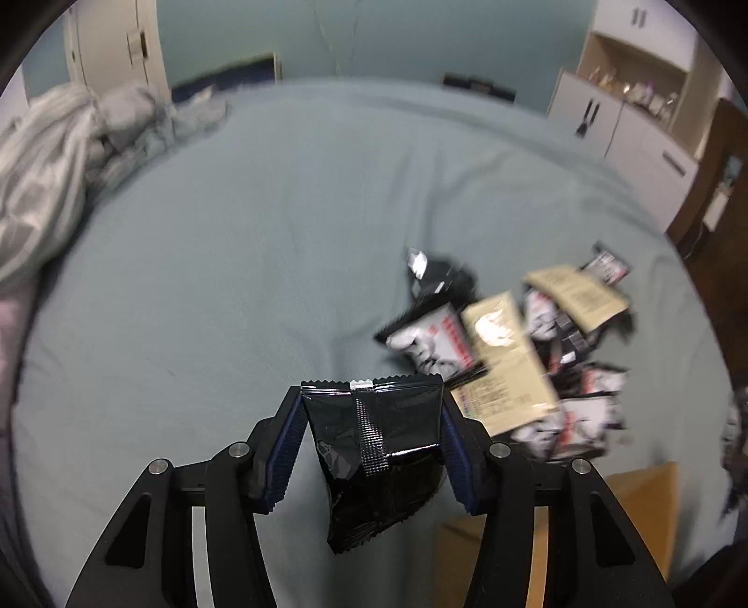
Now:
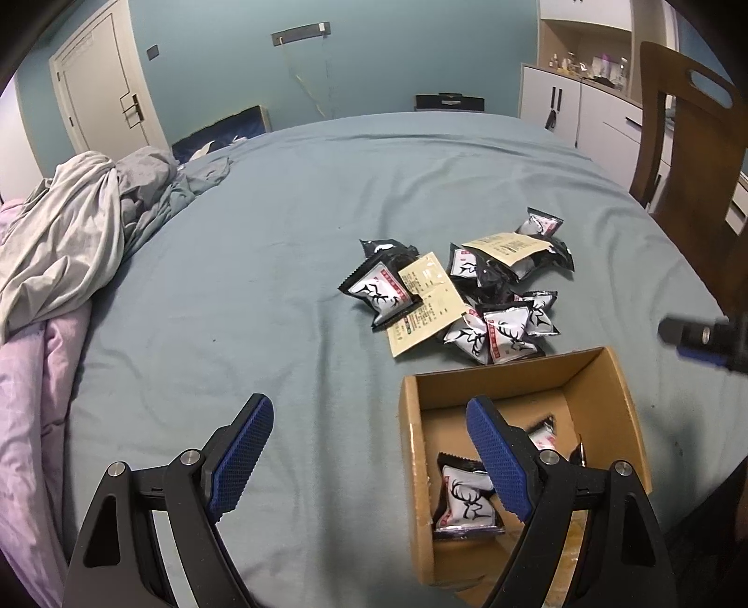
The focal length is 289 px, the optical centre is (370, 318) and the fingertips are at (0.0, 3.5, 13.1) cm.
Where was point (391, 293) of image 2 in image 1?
[451, 356]
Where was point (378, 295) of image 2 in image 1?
[433, 359]
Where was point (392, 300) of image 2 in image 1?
[452, 368]
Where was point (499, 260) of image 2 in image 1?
[579, 318]
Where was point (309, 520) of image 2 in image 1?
out of view
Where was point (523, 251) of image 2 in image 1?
[603, 311]
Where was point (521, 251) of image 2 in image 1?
[601, 311]
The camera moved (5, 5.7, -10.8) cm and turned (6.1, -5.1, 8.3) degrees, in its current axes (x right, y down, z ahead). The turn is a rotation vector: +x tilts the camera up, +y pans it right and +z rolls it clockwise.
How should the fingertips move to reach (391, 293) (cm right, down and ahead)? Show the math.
Match in image 1: (451, 356)
Lens distortion: small
Without the rotation = (451, 356) rotated by (-6.1, 5.1, -8.3) degrees = (488, 375)
Parallax in x = 488 − 391 = 97 px
Pixels from centre = 488 − 370 = 118 px
Depth = (focal length × move right − pixels from centre × move ahead) / parallax = (289 × 5 − 118 × (-10.8)) / 97 = (1445 − (-1274.4)) / 97 = 2719.4 / 97 = 28.0 cm
Right of the camera = (x − centre x) × depth / focal length = (391 − 370) × 28.0 / 289 = 2.0 cm
Down from the camera = (y − centre y) × depth / focal length = (293 − 318) × 28.0 / 289 = -2.4 cm
Offset = (right, down, depth) − fingertips = (2.0, -2.4, 28.0) − (0.0, 3.5, 13.1) = (2.0, -5.9, 14.9) cm
Would closing now pinch that exact spot? no
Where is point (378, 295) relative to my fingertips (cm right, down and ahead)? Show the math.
Match in image 1: (433, 359)
Lens distortion: small
Without the rotation = (433, 359) rotated by (-6.1, 5.1, -8.3) degrees = (470, 380)
Parallax in x = 470 − 378 = 92 px
Pixels from centre = 470 − 370 = 100 px
Depth = (focal length × move right − pixels from centre × move ahead) / parallax = (289 × 5 − 100 × (-10.8)) / 92 = (1445 − (-1080)) / 92 = 2525 / 92 = 27.4 cm
Right of the camera = (x − centre x) × depth / focal length = (378 − 370) × 27.4 / 289 = 0.8 cm
Down from the camera = (y − centre y) × depth / focal length = (295 − 318) × 27.4 / 289 = -2.2 cm
Offset = (right, down, depth) − fingertips = (0.8, -2.2, 27.4) − (0.0, 3.5, 13.1) = (0.8, -5.7, 14.3) cm
Would closing now pinch that exact spot? no
